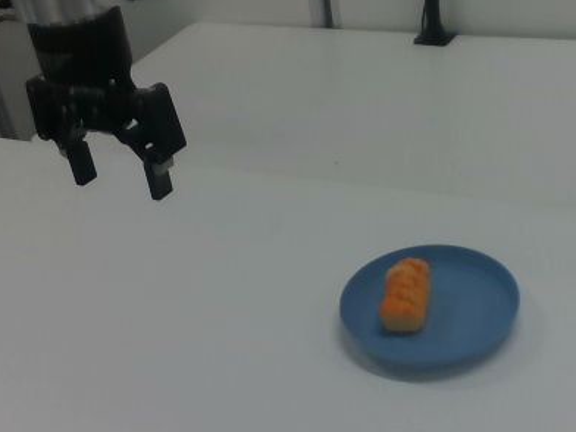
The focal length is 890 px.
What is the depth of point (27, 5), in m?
0.69
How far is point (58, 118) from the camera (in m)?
0.82
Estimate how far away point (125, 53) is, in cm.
73.8
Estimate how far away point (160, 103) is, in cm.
73.6
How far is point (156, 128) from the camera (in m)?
0.73
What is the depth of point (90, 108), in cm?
74.9
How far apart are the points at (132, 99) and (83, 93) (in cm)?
5.0
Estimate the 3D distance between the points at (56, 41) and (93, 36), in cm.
2.9
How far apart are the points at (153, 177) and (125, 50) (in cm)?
10.9
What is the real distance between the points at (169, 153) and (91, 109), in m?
0.07
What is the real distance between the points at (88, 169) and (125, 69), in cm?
13.2
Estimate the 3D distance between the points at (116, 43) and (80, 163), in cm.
14.3
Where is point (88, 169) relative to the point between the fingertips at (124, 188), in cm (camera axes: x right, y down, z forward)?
-3.7, -1.8, 1.7
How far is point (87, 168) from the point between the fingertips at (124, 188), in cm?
4.5
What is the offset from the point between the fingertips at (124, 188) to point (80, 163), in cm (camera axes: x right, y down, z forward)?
-4.2, -2.3, 0.7
